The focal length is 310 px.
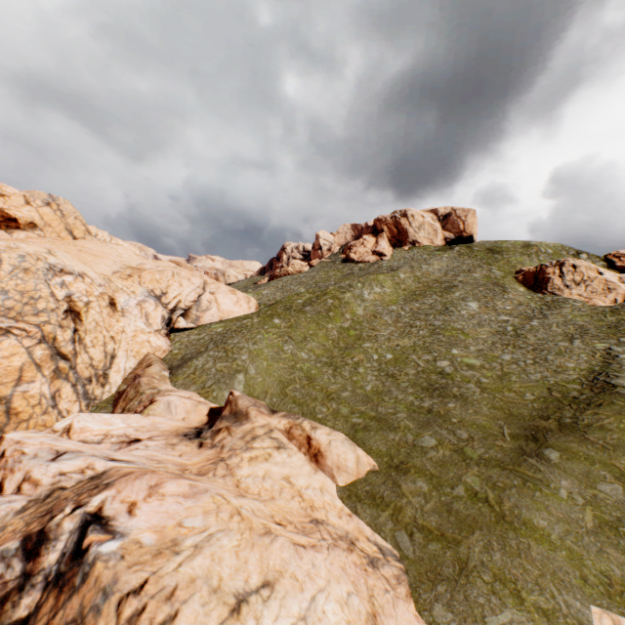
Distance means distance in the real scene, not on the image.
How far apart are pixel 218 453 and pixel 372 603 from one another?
9875mm

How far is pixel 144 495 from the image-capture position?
31.4 feet

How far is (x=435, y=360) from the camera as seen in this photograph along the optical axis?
3259 centimetres

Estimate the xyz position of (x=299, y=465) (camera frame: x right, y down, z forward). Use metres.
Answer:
(-0.76, 8.77, 17.94)

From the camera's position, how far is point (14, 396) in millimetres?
21156

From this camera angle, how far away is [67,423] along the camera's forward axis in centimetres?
1833

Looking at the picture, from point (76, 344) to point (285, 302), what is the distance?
26.5 metres

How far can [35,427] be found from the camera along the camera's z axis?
2202 centimetres

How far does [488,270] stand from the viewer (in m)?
61.6

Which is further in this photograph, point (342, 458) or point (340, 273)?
point (340, 273)

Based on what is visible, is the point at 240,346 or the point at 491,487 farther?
the point at 240,346

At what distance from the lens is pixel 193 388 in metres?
27.3

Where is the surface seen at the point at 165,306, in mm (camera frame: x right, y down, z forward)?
(-18166, -785, 38625)

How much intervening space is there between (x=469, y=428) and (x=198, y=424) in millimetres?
18825

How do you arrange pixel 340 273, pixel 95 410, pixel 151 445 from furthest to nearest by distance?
1. pixel 340 273
2. pixel 95 410
3. pixel 151 445

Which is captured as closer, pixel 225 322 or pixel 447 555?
pixel 447 555

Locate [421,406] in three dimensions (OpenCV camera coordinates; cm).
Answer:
(868, 752, 2492)

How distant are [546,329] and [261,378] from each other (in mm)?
33072

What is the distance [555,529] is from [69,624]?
678 inches

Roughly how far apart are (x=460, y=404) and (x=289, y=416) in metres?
13.5

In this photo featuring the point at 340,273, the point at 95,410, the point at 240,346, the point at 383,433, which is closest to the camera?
the point at 383,433

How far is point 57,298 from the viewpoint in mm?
24344

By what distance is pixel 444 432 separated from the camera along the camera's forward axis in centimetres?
2120
